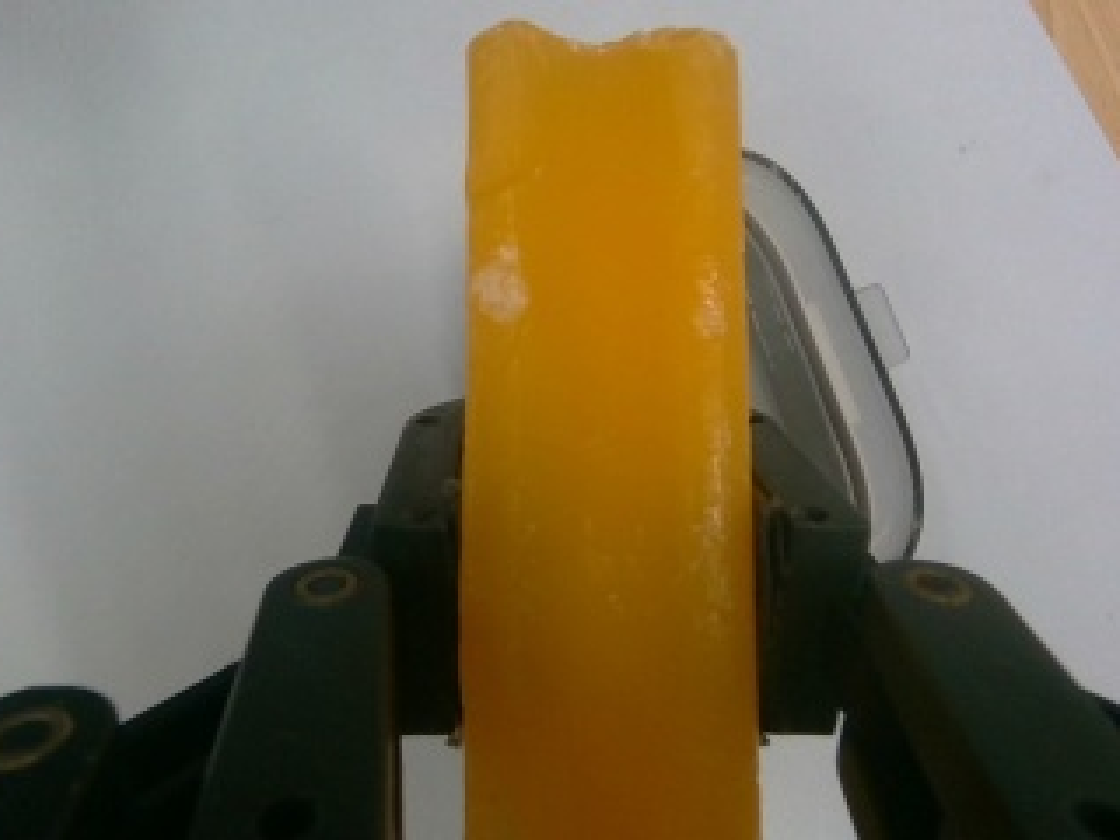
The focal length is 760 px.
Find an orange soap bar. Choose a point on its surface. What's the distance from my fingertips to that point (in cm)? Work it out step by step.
Where the fingertips would meet: at (580, 463), depth ≈ 11.2 cm
Orange soap bar: at (607, 533), depth ≈ 7.5 cm
Ahead = object depth - fingertip depth = 7.5 - 11.2 = -3.7 cm
Right of the fingertips ≈ 0.0 cm
Down from the fingertips ≈ 0.5 cm
Total distance = √(ahead² + right² + down²) = √((-3.7)² + 0.0² + 0.5²) = 3.7 cm
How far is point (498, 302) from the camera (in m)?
0.08
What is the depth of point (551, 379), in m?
0.08
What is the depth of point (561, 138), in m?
0.08
